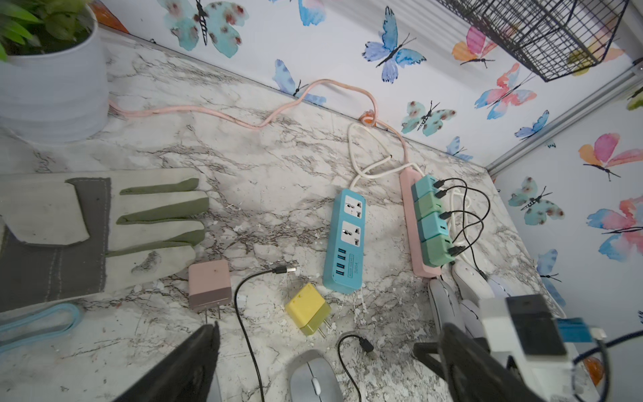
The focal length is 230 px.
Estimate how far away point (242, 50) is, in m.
0.450
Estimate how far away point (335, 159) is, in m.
0.466
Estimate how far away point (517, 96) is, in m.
0.592
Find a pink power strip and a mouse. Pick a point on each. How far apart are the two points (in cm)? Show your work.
Pink power strip: at (409, 176), depth ~ 50.2 cm
Mouse: at (313, 380), depth ~ 25.2 cm
Offset in the image plane ~ 31.5 cm
Depth offset = 50.2 - 25.2 = 25.0 cm
Straight-line distance = sqrt(offset in the image plane**2 + depth offset**2) = sqrt(31.5**2 + 25.0**2) = 40.2 cm
